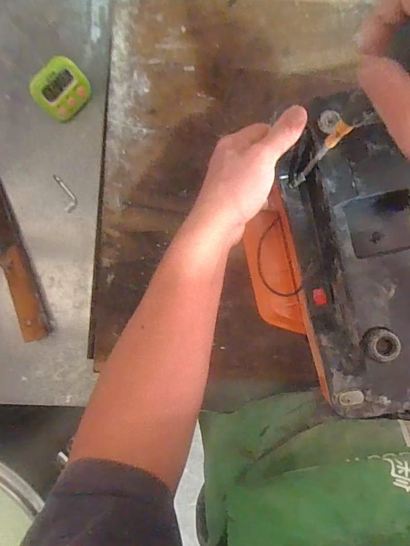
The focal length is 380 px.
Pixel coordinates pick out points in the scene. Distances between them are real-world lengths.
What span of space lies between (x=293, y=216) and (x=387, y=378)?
6.67 inches

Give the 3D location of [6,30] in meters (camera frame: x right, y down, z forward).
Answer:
(-0.256, -0.314, 0.487)

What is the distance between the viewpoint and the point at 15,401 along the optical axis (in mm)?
471

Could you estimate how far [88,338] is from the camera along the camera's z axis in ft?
1.545

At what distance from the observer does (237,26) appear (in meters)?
0.452

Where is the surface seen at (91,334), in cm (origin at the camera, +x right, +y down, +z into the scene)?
(-14.2, 7.7, 47.0)

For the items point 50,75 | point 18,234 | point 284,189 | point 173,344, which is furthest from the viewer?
point 18,234

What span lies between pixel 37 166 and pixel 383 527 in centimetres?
50.2

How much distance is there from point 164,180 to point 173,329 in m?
0.215

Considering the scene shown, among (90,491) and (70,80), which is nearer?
(90,491)

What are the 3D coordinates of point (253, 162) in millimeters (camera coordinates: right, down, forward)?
(39, -91, 309)

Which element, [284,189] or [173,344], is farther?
[284,189]

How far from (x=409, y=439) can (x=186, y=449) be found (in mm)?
172

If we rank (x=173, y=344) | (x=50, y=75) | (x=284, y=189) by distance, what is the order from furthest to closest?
(x=50, y=75)
(x=284, y=189)
(x=173, y=344)

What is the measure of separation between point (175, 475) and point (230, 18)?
495 mm

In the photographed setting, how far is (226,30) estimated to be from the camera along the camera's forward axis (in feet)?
1.484

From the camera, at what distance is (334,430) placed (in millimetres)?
313

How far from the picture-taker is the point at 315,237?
1.203 feet

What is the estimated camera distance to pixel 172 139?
445mm

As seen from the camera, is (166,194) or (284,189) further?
(166,194)

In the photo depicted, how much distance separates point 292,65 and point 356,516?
45.0 centimetres

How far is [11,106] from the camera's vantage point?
0.482 meters

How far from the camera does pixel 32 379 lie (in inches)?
18.73
